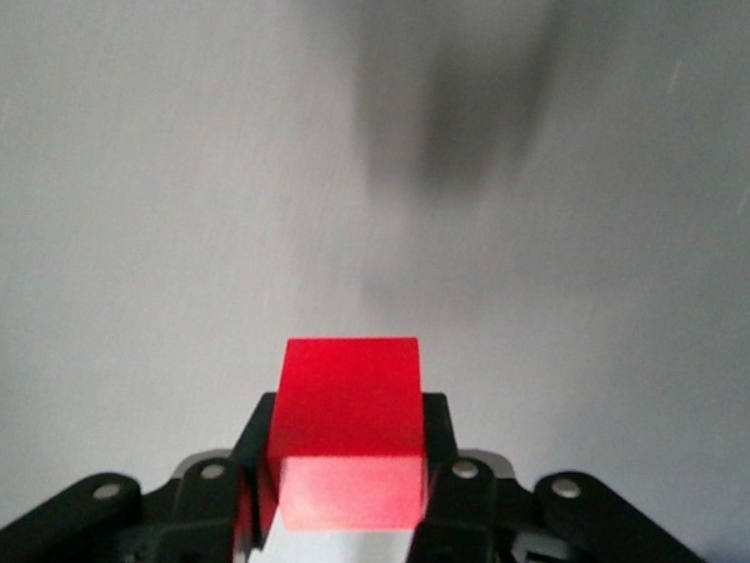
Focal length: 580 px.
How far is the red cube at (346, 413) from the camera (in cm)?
13.8
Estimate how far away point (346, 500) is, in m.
0.133
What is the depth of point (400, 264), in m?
0.215
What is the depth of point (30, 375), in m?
0.270
